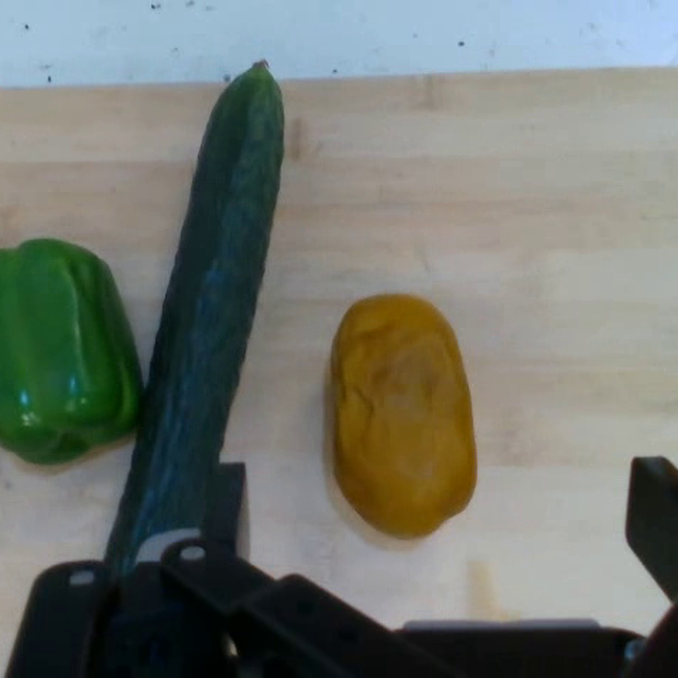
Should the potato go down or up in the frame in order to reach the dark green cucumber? Up.
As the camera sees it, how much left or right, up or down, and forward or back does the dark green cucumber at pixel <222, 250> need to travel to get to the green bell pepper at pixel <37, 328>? Left 7.1cm, down 3.3cm, back 2.4cm.
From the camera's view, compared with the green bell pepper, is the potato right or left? Right.
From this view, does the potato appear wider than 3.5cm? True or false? True.
